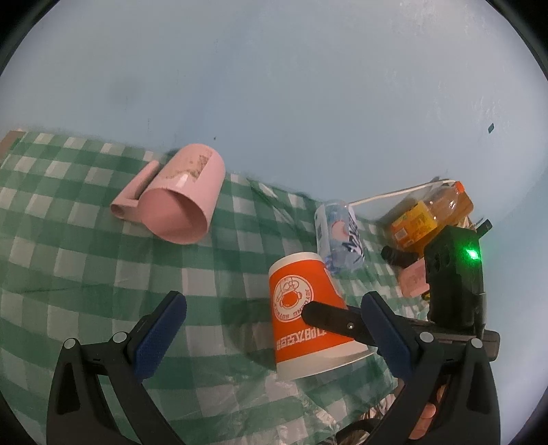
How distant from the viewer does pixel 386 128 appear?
11.59 inches

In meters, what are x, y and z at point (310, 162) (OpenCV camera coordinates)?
(0.064, -0.116, 0.342)

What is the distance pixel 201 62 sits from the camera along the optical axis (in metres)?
0.177

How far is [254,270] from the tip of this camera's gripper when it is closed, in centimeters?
12.0

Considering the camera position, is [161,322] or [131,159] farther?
[131,159]

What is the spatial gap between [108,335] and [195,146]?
21.1cm

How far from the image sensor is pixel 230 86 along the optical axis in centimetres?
21.3

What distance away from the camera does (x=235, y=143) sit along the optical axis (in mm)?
288

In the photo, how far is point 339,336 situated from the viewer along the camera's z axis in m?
0.136

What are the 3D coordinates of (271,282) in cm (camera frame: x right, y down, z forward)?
(-0.2, 5.1, 20.1)

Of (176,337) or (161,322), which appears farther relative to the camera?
(176,337)

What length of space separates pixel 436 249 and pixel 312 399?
20.8cm

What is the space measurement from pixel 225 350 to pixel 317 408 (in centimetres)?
13.3

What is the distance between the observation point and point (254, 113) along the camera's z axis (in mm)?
252

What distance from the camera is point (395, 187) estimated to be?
0.431m

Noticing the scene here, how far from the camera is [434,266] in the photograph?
0.508ft

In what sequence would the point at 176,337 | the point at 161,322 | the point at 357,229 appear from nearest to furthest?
the point at 161,322 → the point at 176,337 → the point at 357,229

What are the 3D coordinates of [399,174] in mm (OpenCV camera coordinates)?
(281, -125, 395)

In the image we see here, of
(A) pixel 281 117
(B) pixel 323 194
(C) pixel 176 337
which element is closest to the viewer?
(C) pixel 176 337

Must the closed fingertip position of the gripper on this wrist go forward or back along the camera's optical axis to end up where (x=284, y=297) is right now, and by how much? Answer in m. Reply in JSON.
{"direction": "forward", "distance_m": 0.045}

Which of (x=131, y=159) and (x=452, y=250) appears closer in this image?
(x=452, y=250)

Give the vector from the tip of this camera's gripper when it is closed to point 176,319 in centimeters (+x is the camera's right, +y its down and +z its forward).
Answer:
(-4.9, 1.1, -3.8)

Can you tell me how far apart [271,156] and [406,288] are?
419 millimetres

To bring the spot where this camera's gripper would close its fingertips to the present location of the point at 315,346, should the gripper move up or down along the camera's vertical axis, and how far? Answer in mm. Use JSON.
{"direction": "down", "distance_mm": 51}

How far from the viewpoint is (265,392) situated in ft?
0.541

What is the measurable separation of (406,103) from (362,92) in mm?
95

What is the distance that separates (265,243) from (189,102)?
0.705 feet
